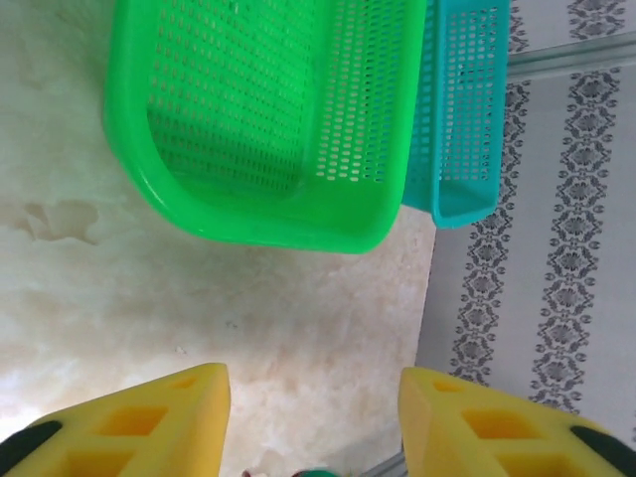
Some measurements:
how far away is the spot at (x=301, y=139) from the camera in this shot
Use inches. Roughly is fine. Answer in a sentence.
The distance between the lens and the spot at (x=301, y=139) is 15 inches.
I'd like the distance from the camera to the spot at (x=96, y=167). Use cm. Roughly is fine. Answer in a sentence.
In this image, the depth of the spot at (x=96, y=167) is roughly 24 centimeters.
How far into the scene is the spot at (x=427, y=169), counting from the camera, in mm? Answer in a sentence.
The camera sees the spot at (x=427, y=169) at a depth of 412 millimeters.
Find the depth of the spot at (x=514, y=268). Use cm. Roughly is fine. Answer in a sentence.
In this image, the depth of the spot at (x=514, y=268) is roughly 69 centimeters.
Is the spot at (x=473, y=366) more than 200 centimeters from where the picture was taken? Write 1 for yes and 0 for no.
0
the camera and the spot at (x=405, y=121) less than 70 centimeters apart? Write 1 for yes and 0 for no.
1
